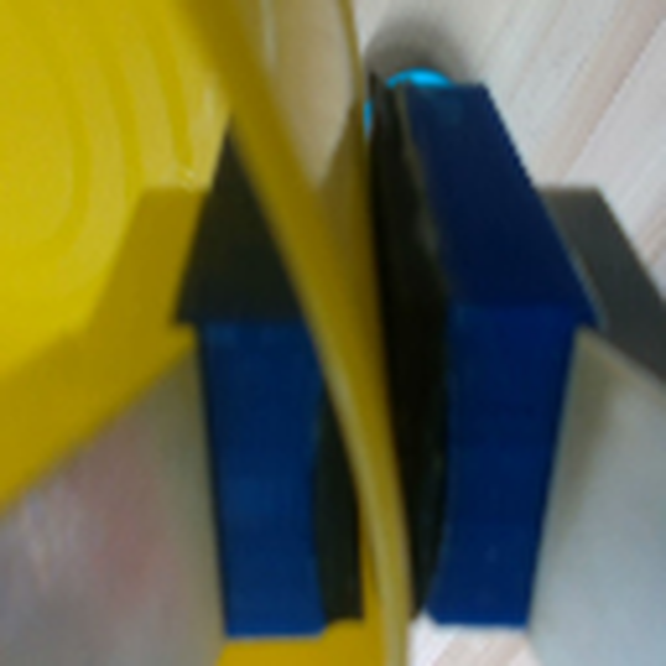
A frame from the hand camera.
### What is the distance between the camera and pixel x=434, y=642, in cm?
~77.9 cm

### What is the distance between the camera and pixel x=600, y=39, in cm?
~51.4 cm

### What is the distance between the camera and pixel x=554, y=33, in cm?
~51.8 cm

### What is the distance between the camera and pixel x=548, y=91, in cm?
~53.5 cm

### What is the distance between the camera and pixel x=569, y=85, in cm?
~53.1 cm

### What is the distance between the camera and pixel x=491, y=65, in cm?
~53.4 cm

